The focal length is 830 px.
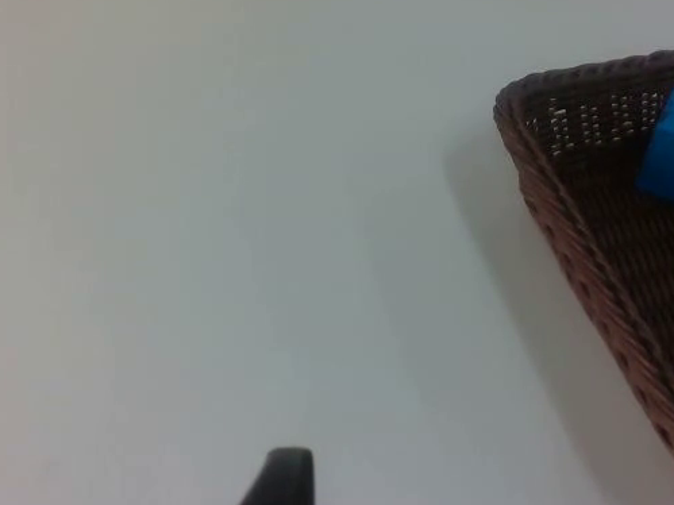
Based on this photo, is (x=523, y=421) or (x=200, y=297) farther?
(x=200, y=297)

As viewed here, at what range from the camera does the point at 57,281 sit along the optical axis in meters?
0.51

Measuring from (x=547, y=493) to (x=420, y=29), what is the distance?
41.2 centimetres

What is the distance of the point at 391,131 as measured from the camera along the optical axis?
604 mm

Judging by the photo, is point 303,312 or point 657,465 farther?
point 303,312

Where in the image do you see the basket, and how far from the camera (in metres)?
[573, 262], 0.451 metres

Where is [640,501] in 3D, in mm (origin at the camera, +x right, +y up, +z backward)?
(151, -124, -412)

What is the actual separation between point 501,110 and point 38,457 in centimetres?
32.9

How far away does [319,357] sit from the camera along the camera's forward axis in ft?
1.55

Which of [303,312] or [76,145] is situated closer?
[303,312]

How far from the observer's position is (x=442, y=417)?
44.5 centimetres

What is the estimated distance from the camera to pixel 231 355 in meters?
0.47

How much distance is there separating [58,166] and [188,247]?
125 mm

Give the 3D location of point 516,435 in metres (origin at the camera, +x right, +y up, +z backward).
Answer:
(0.095, -0.097, -0.437)

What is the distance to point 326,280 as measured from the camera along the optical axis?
51.1cm

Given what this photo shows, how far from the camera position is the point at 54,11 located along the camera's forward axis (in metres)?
0.71

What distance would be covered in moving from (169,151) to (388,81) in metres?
0.18

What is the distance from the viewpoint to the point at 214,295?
1.654 feet
